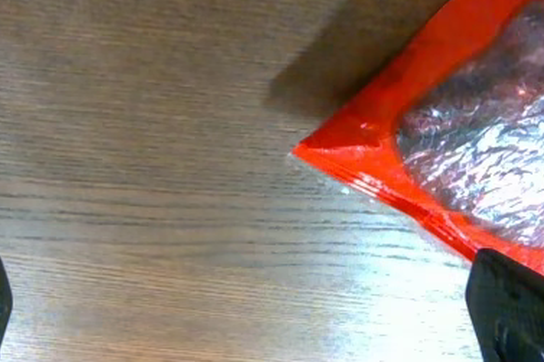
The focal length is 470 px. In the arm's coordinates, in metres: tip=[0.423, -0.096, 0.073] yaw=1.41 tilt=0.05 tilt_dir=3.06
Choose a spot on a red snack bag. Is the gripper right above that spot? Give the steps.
Red snack bag: pixel (511, 133)
Spot straight below the gripper: (240, 116)
Gap right in the image ≈ 0.075 m
Gap up in the image ≈ 0.012 m, after correcting for the viewing angle (in raw pixels, the point is below the landing spot)
Image right, in the arm's axes = (cos(yaw), sin(yaw)) = (cos(1.41), sin(1.41)) = (0.160, 0.987)
Image up, in the arm's axes = (-sin(yaw), cos(yaw)) = (-0.987, 0.160)
Move = gap right * image right + gap up * image up = 0.075 * (0.160, 0.987) + 0.012 * (-0.987, 0.160) = (0.000, 0.076) m
New position = tip + move = (0.423, -0.096) + (0.000, 0.076) = (0.423, -0.020) m
Length of the move = sqrt(0.000^2 + 0.076^2) = 0.076 m
Lined up (within 0.02 m)? 0.076 >= 0.02, so no
